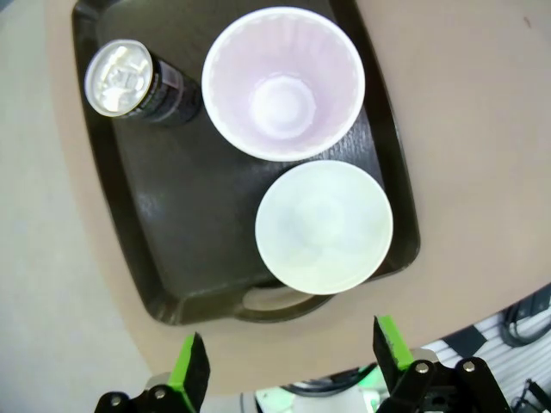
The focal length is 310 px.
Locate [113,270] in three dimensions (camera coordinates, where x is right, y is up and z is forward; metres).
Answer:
(-0.174, -0.064, 0.315)

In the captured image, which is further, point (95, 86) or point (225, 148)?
point (225, 148)

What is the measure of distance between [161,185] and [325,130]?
0.171m

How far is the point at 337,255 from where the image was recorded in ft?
0.954

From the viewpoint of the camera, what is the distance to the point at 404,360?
9.2cm

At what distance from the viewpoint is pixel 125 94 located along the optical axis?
18.4cm

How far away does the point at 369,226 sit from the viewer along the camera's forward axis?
0.274 m

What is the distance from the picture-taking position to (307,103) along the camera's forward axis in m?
0.284

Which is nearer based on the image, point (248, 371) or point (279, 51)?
point (279, 51)

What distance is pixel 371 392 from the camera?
51.0cm

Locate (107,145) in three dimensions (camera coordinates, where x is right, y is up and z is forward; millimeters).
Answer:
(-165, 69, 285)

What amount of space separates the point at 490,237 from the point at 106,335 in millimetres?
508

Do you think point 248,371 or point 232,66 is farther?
point 248,371

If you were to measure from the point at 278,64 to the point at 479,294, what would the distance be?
0.365 meters

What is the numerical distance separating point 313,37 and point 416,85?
0.490ft

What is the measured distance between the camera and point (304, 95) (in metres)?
0.283

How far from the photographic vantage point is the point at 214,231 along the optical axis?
0.313 m

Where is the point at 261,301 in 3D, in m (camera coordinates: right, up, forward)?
(-0.008, -0.090, 0.311)

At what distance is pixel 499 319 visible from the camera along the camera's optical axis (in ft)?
1.570

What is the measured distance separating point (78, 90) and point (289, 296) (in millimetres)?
310

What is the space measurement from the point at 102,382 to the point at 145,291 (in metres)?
0.217
